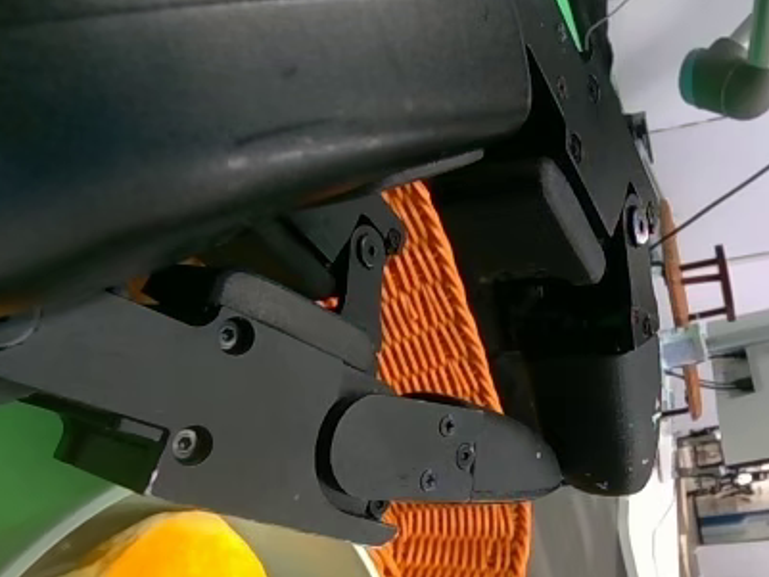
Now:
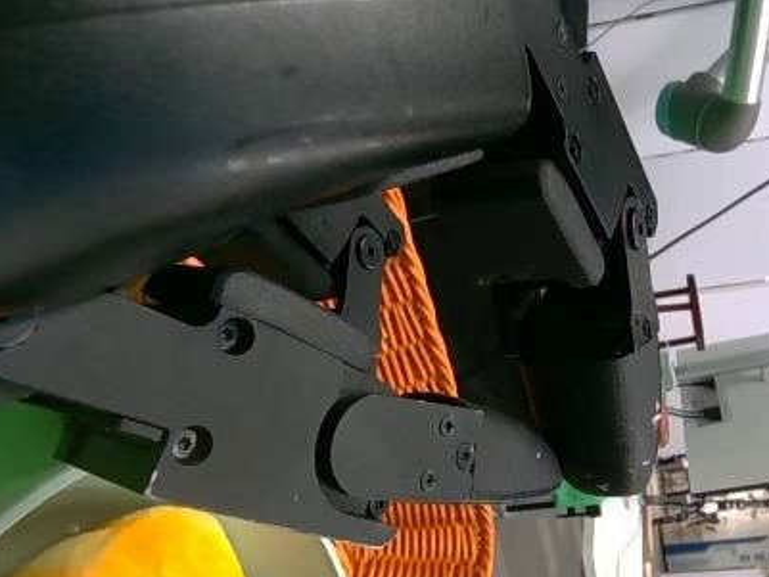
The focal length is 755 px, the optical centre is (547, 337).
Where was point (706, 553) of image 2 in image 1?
[741, 524]
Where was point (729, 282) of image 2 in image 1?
[759, 252]
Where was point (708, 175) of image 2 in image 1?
[735, 143]
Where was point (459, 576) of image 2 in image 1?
[497, 552]
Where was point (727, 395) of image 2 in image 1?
[759, 366]
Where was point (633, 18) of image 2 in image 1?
out of view
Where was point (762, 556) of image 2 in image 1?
out of view
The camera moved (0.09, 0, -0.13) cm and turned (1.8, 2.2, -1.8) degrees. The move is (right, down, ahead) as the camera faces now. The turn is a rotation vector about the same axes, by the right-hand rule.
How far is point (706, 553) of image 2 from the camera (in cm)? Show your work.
Match in image 1: (741, 524)
Lens distortion: small
With the camera's turn undone = (741, 524) rotated by (-1.8, -2.2, 1.8) degrees = (706, 553)
Shift in x = 706 - 706 = 0 px, too small to triangulate
Depth by eye ≈ 540.0 cm
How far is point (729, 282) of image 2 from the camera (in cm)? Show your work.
Match in image 1: (759, 252)
Lens distortion: small
With the camera's turn undone = (759, 252) rotated by (-1.8, -2.2, 1.8) degrees = (730, 283)
Shift in x = 730 - 729 = 1 px, too small to triangulate
Depth by eye ≈ 202.7 cm
